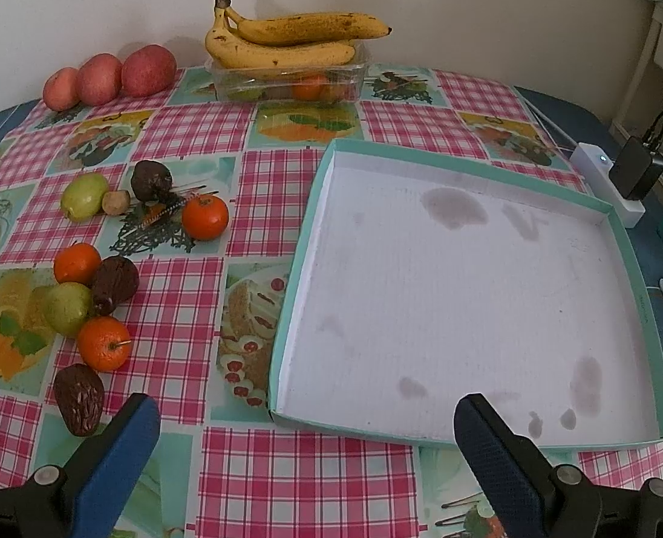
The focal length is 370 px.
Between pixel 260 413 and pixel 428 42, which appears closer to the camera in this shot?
pixel 260 413

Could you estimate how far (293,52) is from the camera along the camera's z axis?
36.2cm

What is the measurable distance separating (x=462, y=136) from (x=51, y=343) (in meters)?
0.444

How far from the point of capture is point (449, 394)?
0.712ft

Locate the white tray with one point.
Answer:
(306, 264)

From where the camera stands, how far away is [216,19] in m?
0.354

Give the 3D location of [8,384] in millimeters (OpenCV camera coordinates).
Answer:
(-245, 85, 192)

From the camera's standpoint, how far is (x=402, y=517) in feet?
0.562

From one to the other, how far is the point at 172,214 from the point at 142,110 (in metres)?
0.224

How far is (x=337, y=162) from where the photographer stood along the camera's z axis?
1.066ft

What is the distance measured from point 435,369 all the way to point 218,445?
143mm

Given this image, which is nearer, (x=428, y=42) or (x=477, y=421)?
(x=477, y=421)

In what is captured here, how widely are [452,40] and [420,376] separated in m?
0.508

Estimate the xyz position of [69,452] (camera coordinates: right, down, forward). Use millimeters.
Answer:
(-168, 117, 173)

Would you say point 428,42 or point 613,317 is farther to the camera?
point 428,42

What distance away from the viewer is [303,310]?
0.246 meters

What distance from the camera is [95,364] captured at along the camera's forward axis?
0.193 meters

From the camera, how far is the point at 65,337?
22.4cm
